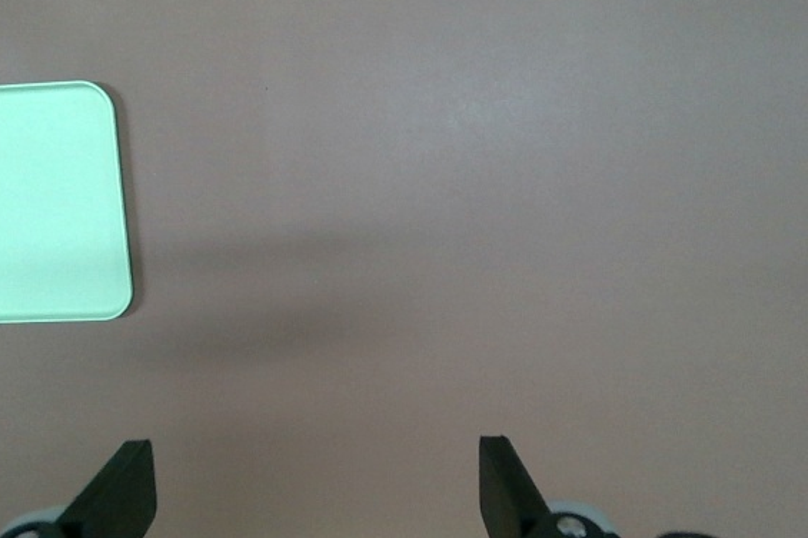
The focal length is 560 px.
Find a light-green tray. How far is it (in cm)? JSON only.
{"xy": [9, 205], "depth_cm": 62.2}
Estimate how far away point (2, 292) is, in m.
0.64
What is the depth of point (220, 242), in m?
0.62
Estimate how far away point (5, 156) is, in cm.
61.4
